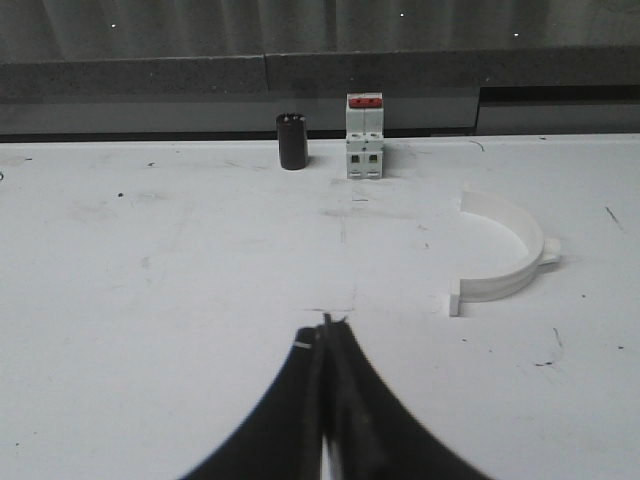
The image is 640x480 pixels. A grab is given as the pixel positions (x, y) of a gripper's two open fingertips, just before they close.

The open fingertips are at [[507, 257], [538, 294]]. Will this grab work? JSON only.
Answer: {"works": true}

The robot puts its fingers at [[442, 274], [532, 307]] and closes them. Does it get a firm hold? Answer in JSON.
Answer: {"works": false, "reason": "slips"}

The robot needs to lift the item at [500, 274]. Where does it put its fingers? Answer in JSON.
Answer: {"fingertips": [[509, 255], [575, 264]]}

